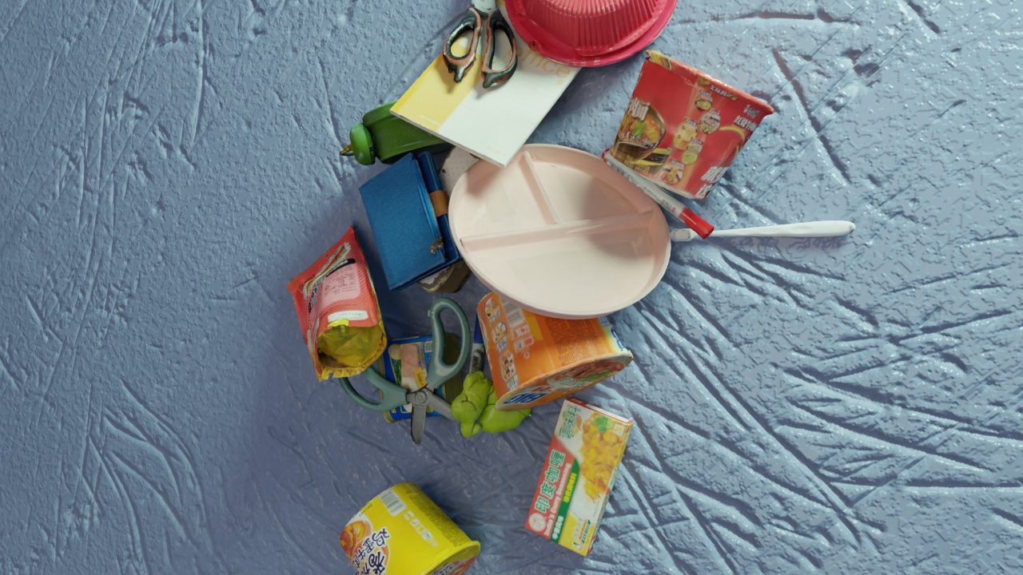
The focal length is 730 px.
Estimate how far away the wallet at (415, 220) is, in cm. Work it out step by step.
Edge pixels: (394, 162), (428, 276)
Actual size across the view ≈ 13.3 cm
Size in the image = √((428 - 394)² + (276 - 162)²) = 119 px
Depth = focal length × actual size / size in the image = 730 × 13.3 / 119 = 81.6 cm
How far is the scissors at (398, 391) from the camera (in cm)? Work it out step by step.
Edge pixels: (354, 401), (464, 312)
Actual size across the view ≈ 16.1 cm
Size in the image = √((464 - 354)² + (401 - 312)²) = 141 px
Depth = focal length × actual size / size in the image = 730 × 16.1 / 141 = 83.4 cm
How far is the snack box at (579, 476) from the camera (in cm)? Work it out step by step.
Edge pixels: (599, 407), (554, 541)
Actual size across the view ≈ 15.7 cm
Size in the image = √((599 - 554)² + (541 - 407)²) = 141 px
Depth = focal length × actual size / size in the image = 730 × 15.7 / 141 = 81.3 cm
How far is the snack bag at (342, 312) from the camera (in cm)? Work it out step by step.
Edge pixels: (320, 256), (360, 373)
Actual size across the view ≈ 14.8 cm
Size in the image = √((360 - 320)² + (373 - 256)²) = 124 px
Depth = focal length × actual size / size in the image = 730 × 14.8 / 124 = 87.1 cm
